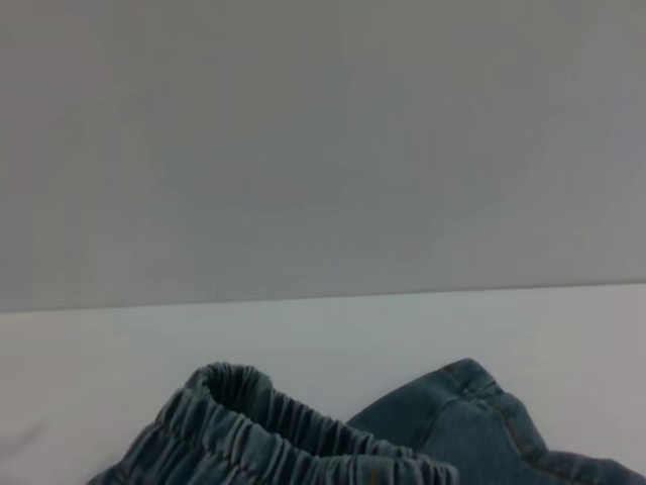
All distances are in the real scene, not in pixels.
Q1. Measure how far pixel (198, 86) and pixel (91, 267) are from each other. Tell me briefly.
A1. That's roughly 0.171 m.

Q2. Next, the distance between pixel (525, 74) and pixel (619, 130). Tell me briefly.
A2. I'd say 0.062 m.

Q3. Checking: how far is pixel (622, 460) from pixel (276, 121)? Tell me briefly.
A3. Estimated: 0.250 m.

Q4. which one is more distant pixel (91, 267) or pixel (622, 460)
Tell me briefly.
A4. Looks like pixel (91, 267).

Q5. what depth is pixel (276, 121) at
Tell me briefly.
A5. It's roughly 0.359 m from the lens.

Q6. Please report the distance between the lens and pixel (525, 74). Tell me briefly.
A6. Maybe 0.327 m.

Q7. From where this photo was taken, how far away is pixel (198, 86)? Tell me briefly.
A7. 0.352 m, roughly.

Q8. please estimate depth for pixel (409, 86)
Tell me briefly.
A8. Looks like 0.338 m.

